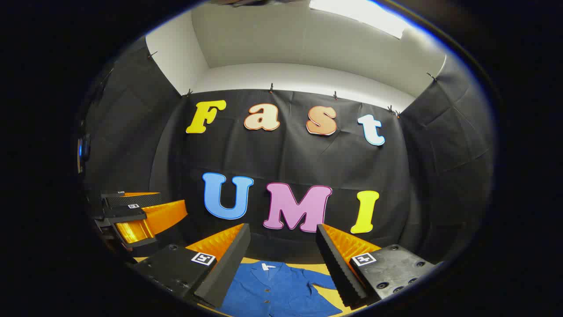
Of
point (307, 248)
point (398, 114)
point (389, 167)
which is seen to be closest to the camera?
point (307, 248)

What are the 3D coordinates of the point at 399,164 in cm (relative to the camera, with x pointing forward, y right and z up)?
(72.4, 79.6, -2.0)

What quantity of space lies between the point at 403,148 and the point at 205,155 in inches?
53.73

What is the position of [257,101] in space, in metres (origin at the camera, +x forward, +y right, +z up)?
(0.866, -0.172, 0.472)

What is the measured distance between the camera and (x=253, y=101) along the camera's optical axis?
0.865 meters

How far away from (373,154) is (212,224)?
1098 mm

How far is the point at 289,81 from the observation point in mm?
1254

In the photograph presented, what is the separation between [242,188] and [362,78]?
76.59 inches

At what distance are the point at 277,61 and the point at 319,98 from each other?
1114 millimetres

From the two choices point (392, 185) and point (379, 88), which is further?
point (379, 88)

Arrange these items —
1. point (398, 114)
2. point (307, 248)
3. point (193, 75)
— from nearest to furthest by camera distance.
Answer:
point (307, 248), point (398, 114), point (193, 75)

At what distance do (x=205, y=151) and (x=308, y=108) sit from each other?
72.3 centimetres

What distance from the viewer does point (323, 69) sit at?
1.325 metres

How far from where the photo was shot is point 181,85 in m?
1.024

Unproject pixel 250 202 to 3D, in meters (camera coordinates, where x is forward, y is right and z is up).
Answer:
(0.715, -0.173, -0.243)

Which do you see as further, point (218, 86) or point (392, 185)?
point (218, 86)

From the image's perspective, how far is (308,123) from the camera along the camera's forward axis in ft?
2.678

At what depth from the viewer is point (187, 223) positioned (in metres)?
0.690

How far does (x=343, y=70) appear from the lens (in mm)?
1350

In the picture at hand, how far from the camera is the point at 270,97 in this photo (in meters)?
0.874

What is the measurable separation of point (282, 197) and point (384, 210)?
25.28 inches

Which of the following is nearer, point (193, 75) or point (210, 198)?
point (210, 198)

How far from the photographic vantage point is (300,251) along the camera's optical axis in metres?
0.649
